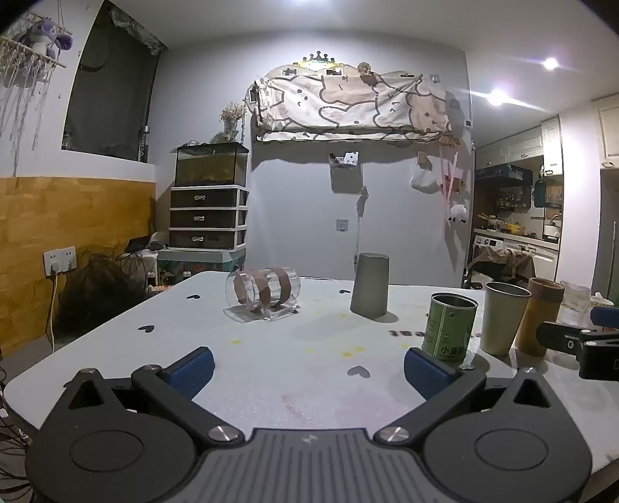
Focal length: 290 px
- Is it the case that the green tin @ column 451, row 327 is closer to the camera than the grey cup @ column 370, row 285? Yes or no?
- yes
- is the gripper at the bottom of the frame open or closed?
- Open
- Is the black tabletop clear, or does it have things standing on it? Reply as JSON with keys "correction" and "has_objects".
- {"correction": "the tabletop is white, not black", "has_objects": true}
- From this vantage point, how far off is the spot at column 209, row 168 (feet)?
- 4.0 ft
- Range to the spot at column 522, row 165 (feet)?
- 7.5 ft
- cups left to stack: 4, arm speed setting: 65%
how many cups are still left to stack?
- There are 4 cups left to stack.
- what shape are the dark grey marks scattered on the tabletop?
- Heart-shaped
